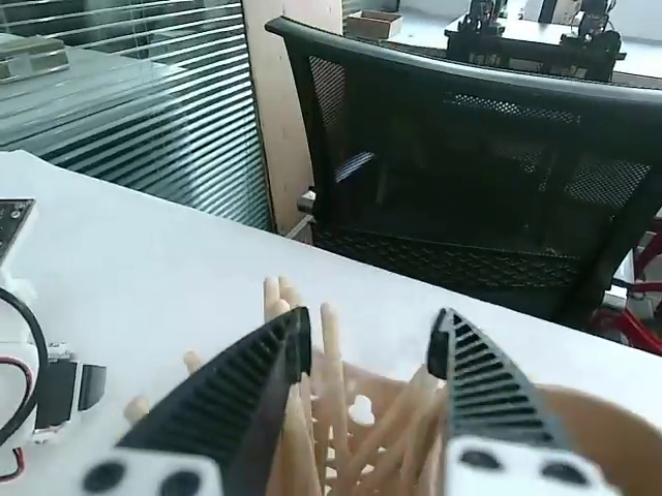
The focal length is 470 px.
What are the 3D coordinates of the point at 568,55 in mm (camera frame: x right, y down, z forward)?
(435, -369, 894)

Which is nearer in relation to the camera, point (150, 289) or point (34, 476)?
point (34, 476)

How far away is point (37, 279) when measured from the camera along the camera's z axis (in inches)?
18.08

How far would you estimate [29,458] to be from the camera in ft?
1.006

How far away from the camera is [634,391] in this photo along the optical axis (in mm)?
386

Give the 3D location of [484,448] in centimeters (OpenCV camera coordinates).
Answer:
(2.4, 3.3, 7.8)

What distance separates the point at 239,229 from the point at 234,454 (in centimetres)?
49.1

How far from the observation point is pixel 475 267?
64.1cm

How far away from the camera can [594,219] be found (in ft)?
1.738

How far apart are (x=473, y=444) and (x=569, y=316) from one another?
0.619 meters

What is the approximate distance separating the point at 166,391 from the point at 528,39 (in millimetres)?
917

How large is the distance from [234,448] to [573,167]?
490 millimetres

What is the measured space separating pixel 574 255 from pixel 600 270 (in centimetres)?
3.3

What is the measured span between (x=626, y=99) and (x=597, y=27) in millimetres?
561

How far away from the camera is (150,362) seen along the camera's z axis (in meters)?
0.382

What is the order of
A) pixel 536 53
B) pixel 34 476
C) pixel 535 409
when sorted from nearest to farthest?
pixel 535 409 < pixel 34 476 < pixel 536 53

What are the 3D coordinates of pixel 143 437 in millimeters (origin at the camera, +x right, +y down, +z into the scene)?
(-35, 34, 84)

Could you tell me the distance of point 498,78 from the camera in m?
0.415

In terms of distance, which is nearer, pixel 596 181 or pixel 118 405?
pixel 118 405

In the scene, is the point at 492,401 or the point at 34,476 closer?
the point at 492,401

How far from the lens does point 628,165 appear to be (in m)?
0.458

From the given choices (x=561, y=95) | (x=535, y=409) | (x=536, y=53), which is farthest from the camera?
(x=536, y=53)

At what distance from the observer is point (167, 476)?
0.073 meters
